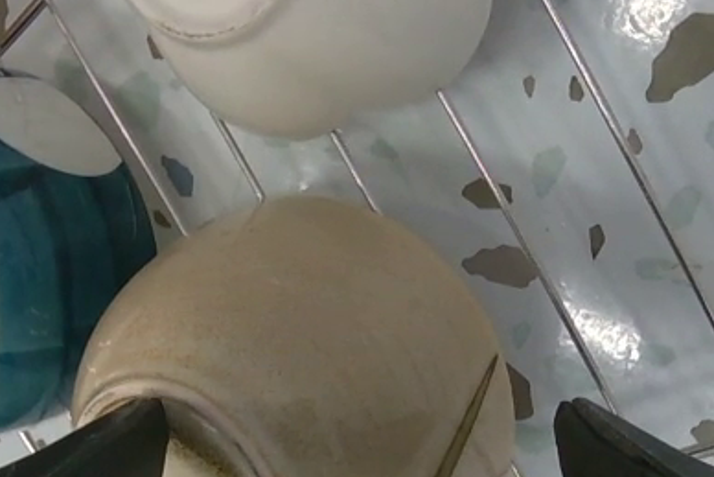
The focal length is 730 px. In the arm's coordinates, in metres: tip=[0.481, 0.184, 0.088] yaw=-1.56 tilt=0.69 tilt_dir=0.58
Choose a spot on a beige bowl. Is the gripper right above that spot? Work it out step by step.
Beige bowl: at (322, 363)
Going straight down, the gripper lands at: (357, 407)
Gap right in the picture ~ -0.005 m
Gap up in the picture ~ 0.011 m
Picture right, in the arm's axes = (cos(yaw), sin(yaw)) = (cos(-1.56), sin(-1.56)) = (0.011, -1.000)
Picture up, in the arm's axes = (-sin(yaw), cos(yaw)) = (1.000, 0.011)
Move = gap right * picture right + gap up * picture up = -0.005 * (0.011, -1.000) + 0.011 * (1.000, 0.011) = (0.011, 0.005) m
Target = tip + move = (0.481, 0.184) + (0.011, 0.005) = (0.492, 0.189) m
Length of the move = sqrt(0.011**2 + 0.005**2) = 0.012 m
Lined up (within 0.02 m)? 0.012 < 0.02, so yes
